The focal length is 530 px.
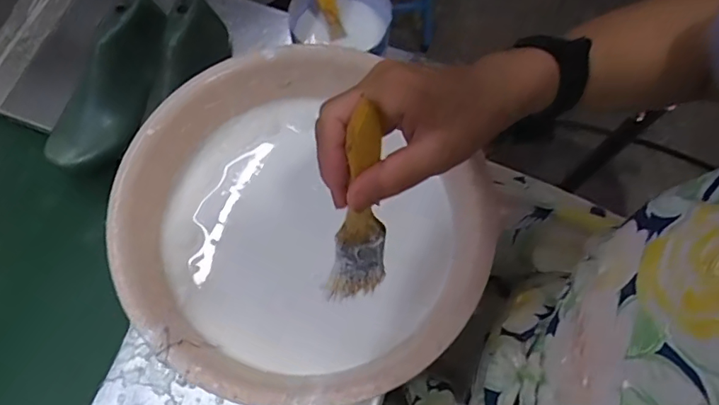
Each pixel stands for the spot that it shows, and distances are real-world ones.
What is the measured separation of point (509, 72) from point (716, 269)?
6.68 inches

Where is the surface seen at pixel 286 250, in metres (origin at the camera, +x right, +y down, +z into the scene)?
(-0.068, 0.045, 0.494)

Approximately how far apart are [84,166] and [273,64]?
0.238 metres

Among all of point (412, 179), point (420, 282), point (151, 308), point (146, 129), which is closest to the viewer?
point (412, 179)

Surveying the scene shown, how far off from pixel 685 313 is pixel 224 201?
0.376 metres

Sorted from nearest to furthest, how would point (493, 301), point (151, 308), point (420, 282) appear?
point (151, 308), point (420, 282), point (493, 301)

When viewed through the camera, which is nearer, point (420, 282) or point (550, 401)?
point (550, 401)

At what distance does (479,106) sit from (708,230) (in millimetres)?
139

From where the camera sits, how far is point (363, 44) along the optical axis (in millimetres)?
614

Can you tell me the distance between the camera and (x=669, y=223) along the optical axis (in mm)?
294

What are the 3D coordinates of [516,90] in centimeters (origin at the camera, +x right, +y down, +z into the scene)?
(10.3, -7.3, 34.3)

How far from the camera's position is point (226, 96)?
483 millimetres

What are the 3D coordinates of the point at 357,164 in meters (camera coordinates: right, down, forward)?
(-0.001, -0.022, 0.301)

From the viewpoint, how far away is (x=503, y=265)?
546 mm

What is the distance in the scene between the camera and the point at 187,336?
416 millimetres

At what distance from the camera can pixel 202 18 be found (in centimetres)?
56.7

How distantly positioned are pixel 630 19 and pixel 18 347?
61.8cm

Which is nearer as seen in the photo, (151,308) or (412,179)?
(412,179)

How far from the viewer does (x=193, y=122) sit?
1.564 ft

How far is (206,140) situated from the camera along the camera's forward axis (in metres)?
0.495

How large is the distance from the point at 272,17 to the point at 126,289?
0.377m

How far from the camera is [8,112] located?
60.4 centimetres
